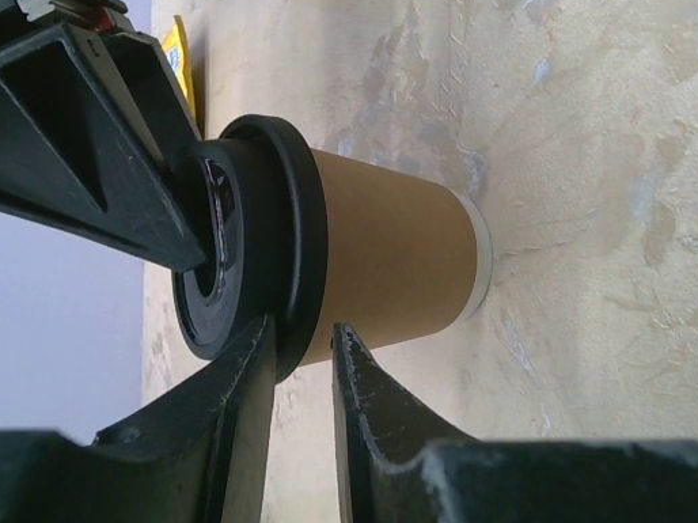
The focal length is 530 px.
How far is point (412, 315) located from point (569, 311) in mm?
54

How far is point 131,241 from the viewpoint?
0.167 meters

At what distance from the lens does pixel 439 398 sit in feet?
0.780

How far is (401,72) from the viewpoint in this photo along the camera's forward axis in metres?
0.261

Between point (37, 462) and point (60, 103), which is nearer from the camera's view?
point (37, 462)

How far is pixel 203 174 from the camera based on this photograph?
164mm

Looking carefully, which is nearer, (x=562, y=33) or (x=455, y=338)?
(x=562, y=33)

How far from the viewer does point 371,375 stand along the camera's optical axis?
0.340 feet

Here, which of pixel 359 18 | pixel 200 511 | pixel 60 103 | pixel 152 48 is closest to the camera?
pixel 200 511

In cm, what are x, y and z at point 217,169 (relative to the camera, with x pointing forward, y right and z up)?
(15.8, -3.9, 2.8)

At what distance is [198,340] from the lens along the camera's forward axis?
0.565ft

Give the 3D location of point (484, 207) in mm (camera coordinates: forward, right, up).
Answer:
(217, 55, 22)

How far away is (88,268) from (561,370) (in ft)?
2.005

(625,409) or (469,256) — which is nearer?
(625,409)

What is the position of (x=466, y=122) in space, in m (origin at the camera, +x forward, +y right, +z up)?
(0.225, 0.050, 0.059)

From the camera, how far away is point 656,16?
16.2 cm

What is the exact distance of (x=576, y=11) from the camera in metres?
0.183

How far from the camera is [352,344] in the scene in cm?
12.4

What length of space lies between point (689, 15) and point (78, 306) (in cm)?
66.8

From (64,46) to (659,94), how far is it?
0.569 feet

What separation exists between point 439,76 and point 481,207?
66 mm

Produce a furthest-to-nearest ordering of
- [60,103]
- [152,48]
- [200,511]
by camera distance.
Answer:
[152,48], [60,103], [200,511]

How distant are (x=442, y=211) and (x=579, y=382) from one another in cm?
7.6
